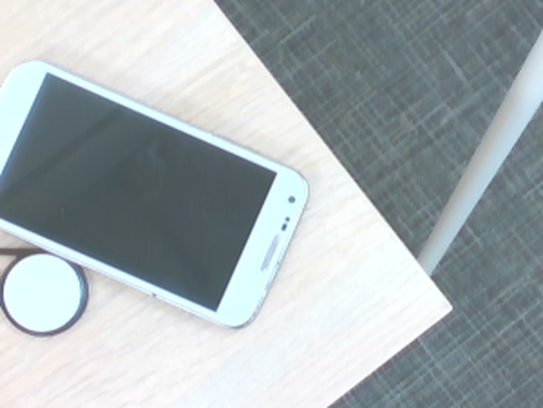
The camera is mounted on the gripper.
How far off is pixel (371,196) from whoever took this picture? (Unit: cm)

115.4 cm

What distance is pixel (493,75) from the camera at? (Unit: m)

1.156 m

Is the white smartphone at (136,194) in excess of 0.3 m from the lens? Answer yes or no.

yes

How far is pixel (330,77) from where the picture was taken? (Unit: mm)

1163 mm

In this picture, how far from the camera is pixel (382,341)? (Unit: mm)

435 mm

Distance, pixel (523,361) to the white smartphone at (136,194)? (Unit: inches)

30.5 in

